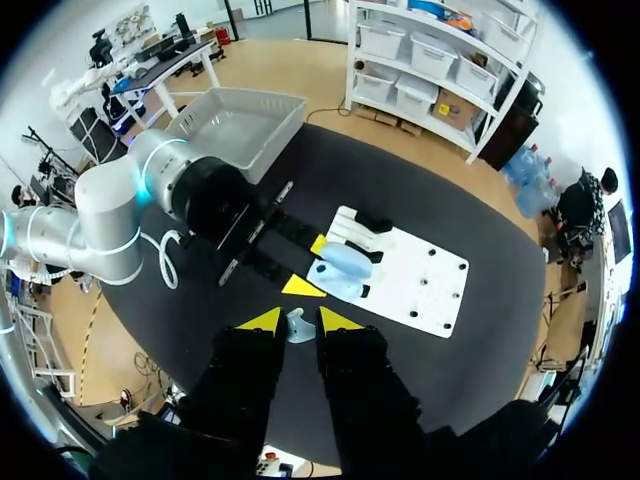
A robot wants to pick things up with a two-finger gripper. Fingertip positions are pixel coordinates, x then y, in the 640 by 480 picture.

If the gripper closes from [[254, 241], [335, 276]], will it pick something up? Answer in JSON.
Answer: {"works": false, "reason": "finger_hits_object"}

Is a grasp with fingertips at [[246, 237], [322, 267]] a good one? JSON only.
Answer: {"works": false, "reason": "finger_hits_object"}

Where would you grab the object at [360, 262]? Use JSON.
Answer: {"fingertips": [[254, 283], [325, 230]]}

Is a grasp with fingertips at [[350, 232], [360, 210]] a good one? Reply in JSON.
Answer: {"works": true}

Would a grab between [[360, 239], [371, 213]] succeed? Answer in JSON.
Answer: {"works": true}

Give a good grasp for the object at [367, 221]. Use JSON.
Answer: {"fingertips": [[365, 243], [377, 212]]}

